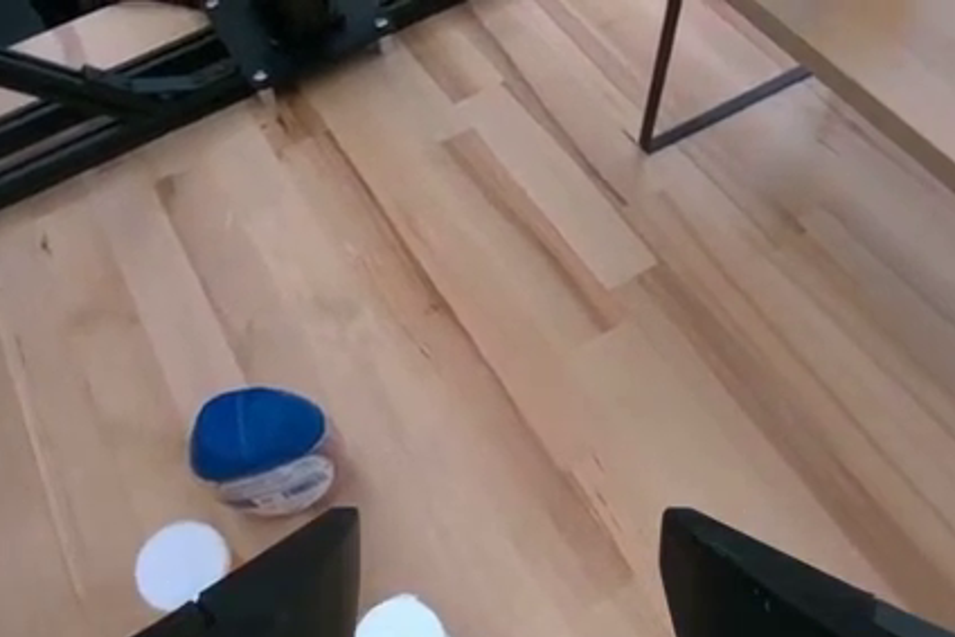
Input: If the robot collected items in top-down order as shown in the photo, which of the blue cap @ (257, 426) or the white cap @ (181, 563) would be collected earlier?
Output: the blue cap
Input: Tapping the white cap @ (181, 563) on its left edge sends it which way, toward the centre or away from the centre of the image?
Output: toward the centre
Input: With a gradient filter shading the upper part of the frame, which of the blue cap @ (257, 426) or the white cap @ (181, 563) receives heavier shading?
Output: the blue cap
